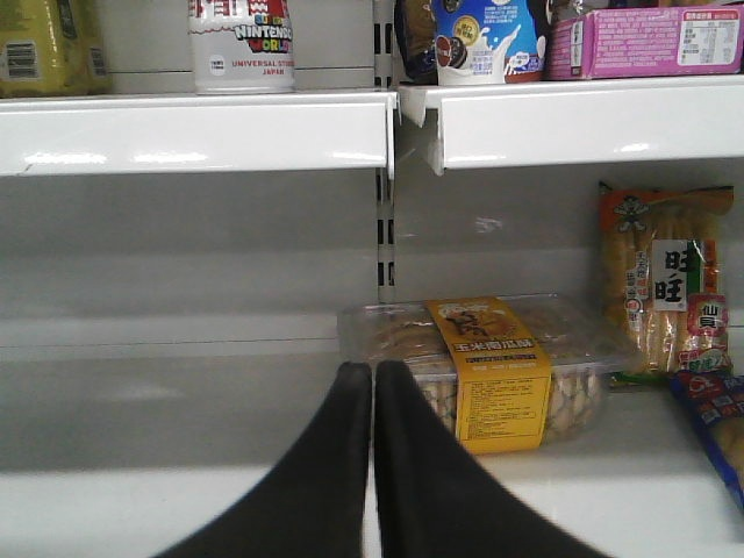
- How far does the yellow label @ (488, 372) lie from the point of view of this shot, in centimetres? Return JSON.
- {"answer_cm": 43.3}
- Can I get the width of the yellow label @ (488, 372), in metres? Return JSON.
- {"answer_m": 0.073}
